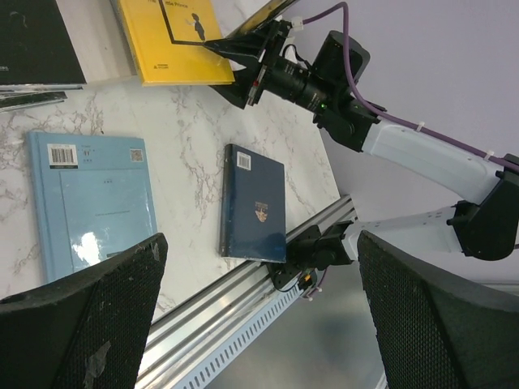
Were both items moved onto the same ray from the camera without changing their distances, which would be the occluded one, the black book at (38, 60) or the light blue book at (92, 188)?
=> the light blue book
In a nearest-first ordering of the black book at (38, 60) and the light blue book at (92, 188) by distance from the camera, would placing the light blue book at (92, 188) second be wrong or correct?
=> correct
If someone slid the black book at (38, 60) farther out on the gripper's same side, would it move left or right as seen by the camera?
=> left
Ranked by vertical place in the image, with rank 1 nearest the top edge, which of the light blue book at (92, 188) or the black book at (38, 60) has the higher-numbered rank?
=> the light blue book
